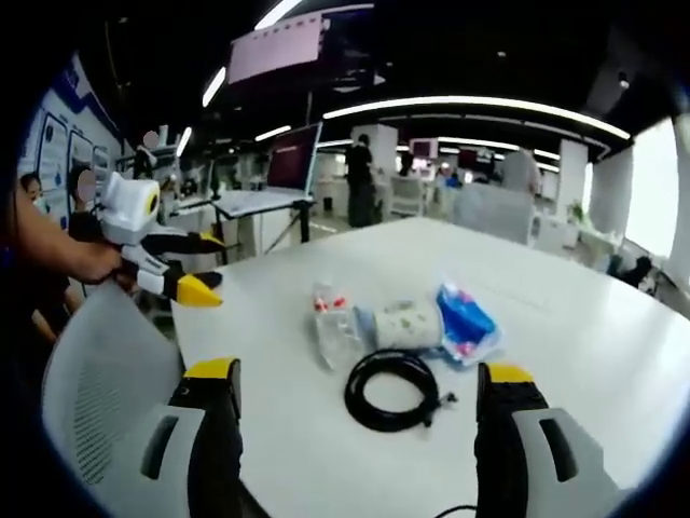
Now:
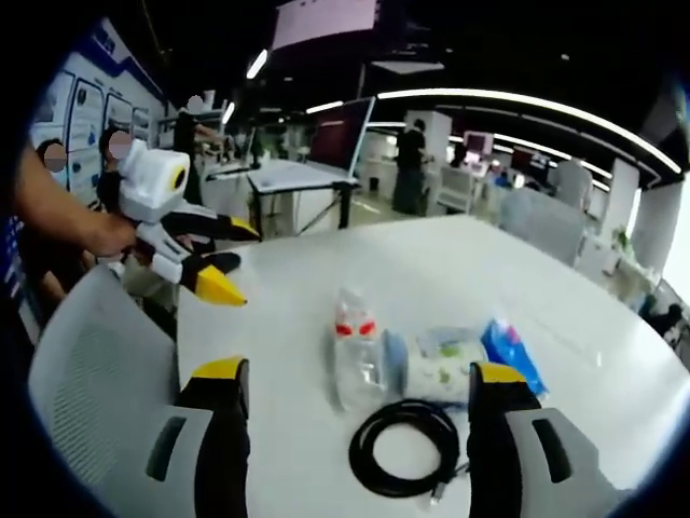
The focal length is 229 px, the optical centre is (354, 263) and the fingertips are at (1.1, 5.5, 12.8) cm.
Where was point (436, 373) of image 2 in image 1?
[398, 322]
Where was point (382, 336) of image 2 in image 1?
[353, 310]
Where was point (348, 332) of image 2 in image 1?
[324, 307]
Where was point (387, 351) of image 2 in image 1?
[359, 321]
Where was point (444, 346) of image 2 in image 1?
[402, 305]
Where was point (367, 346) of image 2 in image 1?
[341, 316]
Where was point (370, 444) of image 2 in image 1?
[360, 389]
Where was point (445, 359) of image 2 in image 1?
[403, 311]
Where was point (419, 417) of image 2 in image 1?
[397, 365]
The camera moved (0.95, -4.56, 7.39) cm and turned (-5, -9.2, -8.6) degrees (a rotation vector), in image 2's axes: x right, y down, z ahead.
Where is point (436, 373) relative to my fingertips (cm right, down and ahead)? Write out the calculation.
Match in image 1: (398, 322)
Lens distortion: too large to triangulate
Estimated depth ≈ 18.9 cm
Right of the camera ≈ 7.7 cm
Down from the camera ≈ 10.5 cm
From the fingertips = (right, down, depth) - fingertips = (7.7, 10.5, 18.9) - (1.1, 5.5, 12.8) = (6.6, 5.0, 6.1) cm
Would closing now pinch that exact spot? no
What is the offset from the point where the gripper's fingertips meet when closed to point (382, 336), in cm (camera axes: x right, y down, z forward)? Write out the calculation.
Match in image 1: (353, 310)
Lens distortion: small
Corrected for the turn = (353, 310) rotated by (5, 9.2, 8.6) degrees = (384, 292)
Disparity in y = 292 - 336 = -44 px
Pixels from centre = 292 - 263 = 29 px
Depth = (focal length * move down - pixels from centre * move ahead) / disparity = (229 * (-4.56) - 29 * 7.39) / (-44) = (-1044.24 - 214.31) / (-44) = -1258.55 / (-44) = 28.6 cm
Right of the camera ≈ 3.5 cm
Down from the camera ≈ 9.5 cm
From the fingertips = (right, down, depth) - fingertips = (3.5, 9.5, 28.6) - (1.1, 5.5, 12.8) = (2.4, 4.0, 15.8) cm
Would closing now pinch that exact spot? no
